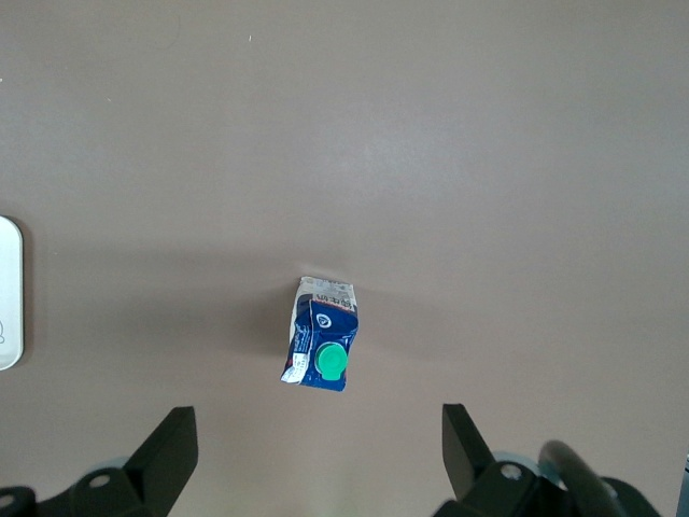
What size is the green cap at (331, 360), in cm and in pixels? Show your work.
Real size ≈ 3.7 cm
Edges: (331, 343), (331, 380)
Size in the image = 380 - 343 = 37 px
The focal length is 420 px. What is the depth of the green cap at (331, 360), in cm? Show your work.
Distance from the camera = focal length · real size / size in the image = 420 · 3.7 / 37 = 42.0 cm
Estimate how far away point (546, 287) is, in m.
0.626
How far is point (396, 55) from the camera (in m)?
0.565
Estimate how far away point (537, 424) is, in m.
0.659
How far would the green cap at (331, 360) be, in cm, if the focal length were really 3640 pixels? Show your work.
Distance from the camera = focal length · real size / size in the image = 3640 · 3.7 / 37 = 364.0 cm
